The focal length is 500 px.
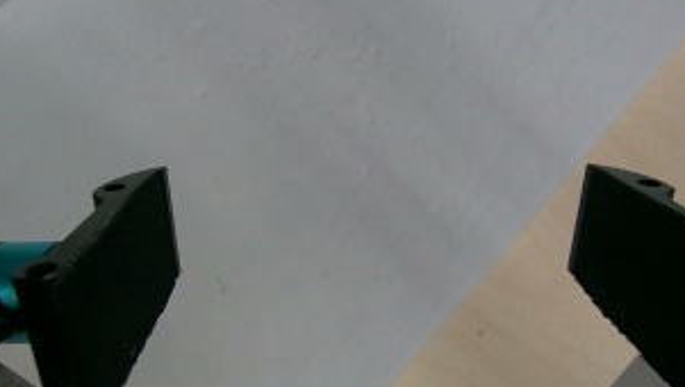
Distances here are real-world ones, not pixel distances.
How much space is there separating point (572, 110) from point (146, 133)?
22.2cm

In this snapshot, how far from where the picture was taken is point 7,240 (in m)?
0.237

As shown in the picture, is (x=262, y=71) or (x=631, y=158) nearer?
(x=262, y=71)

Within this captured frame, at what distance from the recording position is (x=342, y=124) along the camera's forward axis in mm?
253

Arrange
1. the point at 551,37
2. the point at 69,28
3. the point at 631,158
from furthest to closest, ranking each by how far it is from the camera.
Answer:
1. the point at 631,158
2. the point at 551,37
3. the point at 69,28

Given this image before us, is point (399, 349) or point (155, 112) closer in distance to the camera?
point (155, 112)

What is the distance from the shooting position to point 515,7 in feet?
0.852

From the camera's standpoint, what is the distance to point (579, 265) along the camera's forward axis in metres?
0.106

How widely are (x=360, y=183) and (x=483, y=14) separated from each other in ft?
0.354

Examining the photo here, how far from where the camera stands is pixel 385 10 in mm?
251

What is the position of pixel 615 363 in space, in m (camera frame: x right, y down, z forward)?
(0.165, 0.102, 0.303)

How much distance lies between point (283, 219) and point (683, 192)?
23.7cm

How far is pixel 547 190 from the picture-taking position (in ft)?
0.884

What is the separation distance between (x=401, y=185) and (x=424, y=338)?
83mm

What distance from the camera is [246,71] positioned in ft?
0.806

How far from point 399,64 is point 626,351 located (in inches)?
8.72

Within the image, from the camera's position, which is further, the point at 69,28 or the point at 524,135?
the point at 524,135

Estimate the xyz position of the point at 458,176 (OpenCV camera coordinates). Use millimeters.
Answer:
(61, -9, 263)

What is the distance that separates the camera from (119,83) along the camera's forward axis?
23.8 centimetres

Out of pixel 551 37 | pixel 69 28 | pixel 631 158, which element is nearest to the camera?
pixel 69 28

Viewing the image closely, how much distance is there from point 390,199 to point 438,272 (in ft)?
0.155

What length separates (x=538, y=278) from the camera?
292 millimetres

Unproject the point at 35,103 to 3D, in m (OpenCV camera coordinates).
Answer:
(-0.150, -0.044, 0.234)
